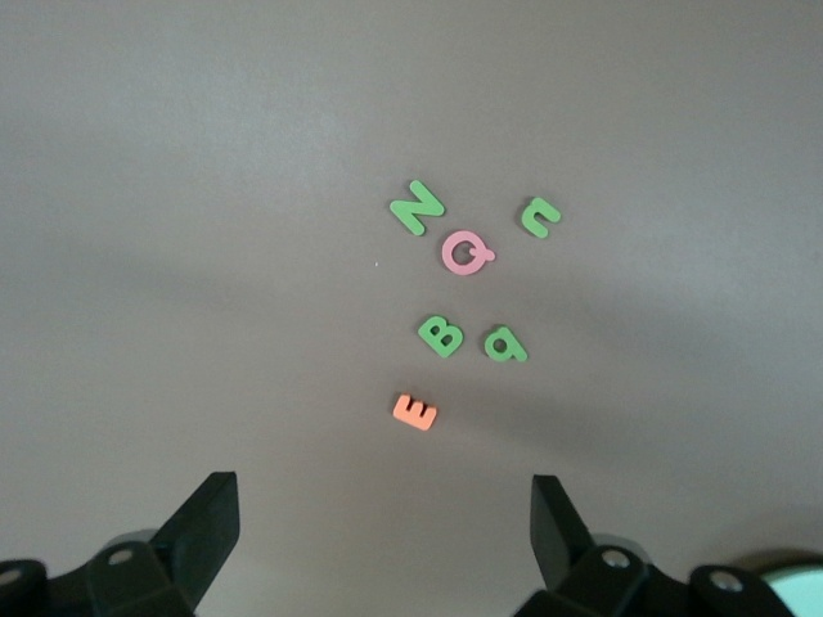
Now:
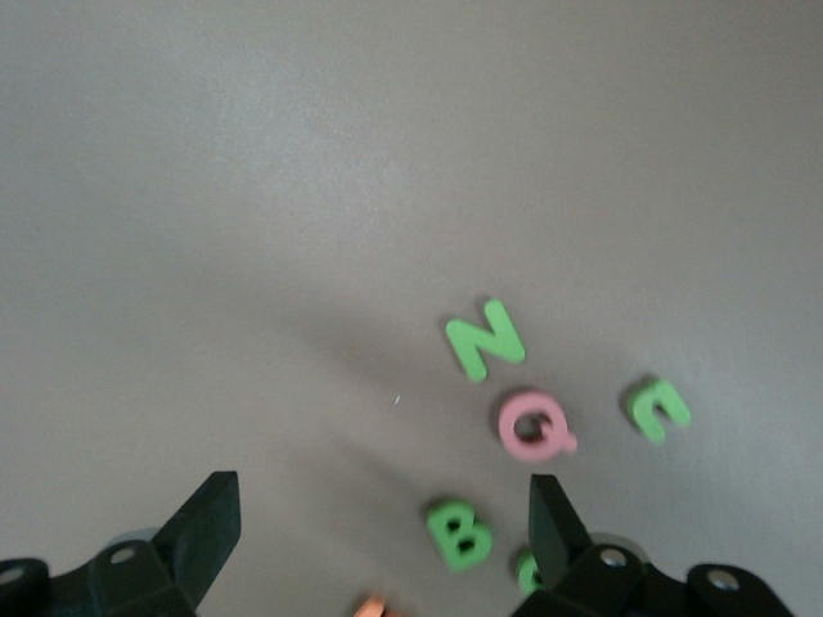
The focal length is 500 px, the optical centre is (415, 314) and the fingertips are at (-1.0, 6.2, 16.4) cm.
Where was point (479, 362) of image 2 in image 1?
[417, 223]
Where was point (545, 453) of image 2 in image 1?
[476, 267]
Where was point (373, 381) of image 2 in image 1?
[357, 257]
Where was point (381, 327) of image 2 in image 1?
[350, 221]
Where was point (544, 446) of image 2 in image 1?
[474, 263]
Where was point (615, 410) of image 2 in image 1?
[511, 225]
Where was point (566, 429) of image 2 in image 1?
[484, 248]
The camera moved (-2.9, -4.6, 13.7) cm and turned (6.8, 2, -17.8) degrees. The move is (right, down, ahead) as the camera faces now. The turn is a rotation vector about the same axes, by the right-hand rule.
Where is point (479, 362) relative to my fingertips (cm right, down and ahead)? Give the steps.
Match in image 1: (417, 223)
Lens distortion: small
Corrected for the turn = (417, 223) rotated by (-6.8, -2, 17.8) degrees = (418, 285)
Shift in y = 285 − 362 = -77 px
Pixels from centre = 285 − 314 = -29 px
Depth = (focal length × move down − pixels from centre × move ahead) ÷ shift = (500 × (-4.6) − (-29) × 13.7) ÷ (-77) = (-2300 − (-397.3)) ÷ (-77) = -1902.7 ÷ (-77) = 24.7 cm
Right of the camera = (x − centre x) × depth ÷ focal length = (479 − 415) × 24.7 ÷ 500 = 3.2 cm
Down from the camera = (y − centre y) × depth ÷ focal length = (362 − 314) × 24.7 ÷ 500 = 2.4 cm
Offset = (right, down, depth) − fingertips = (3.2, 2.4, 24.7) − (-1.0, 6.2, 16.4) = (4.2, -3.8, 8.3) cm
Would closing now pinch that exact spot? no
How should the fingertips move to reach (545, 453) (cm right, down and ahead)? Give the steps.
Match in image 1: (476, 267)
Lens distortion: small
Corrected for the turn = (476, 267) rotated by (-6.8, -2, 17.8) degrees = (461, 344)
Shift in y = 344 − 453 = -109 px
Pixels from centre = 344 − 314 = 30 px
Depth = (focal length × move down − pixels from centre × move ahead) ÷ shift = (500 × (-4.6) − 30 × 13.7) ÷ (-109) = (-2300 − 411) ÷ (-109) = -2711 ÷ (-109) = 24.9 cm
Right of the camera = (x − centre x) × depth ÷ focal length = (545 − 415) × 24.9 ÷ 500 = 6.5 cm
Down from the camera = (y − centre y) × depth ÷ focal length = (453 − 314) × 24.9 ÷ 500 = 6.9 cm
Offset = (right, down, depth) − fingertips = (6.5, 6.9, 24.9) − (-1.0, 6.2, 16.4) = (7.5, 0.7, 8.5) cm
Would closing now pinch that exact spot? no
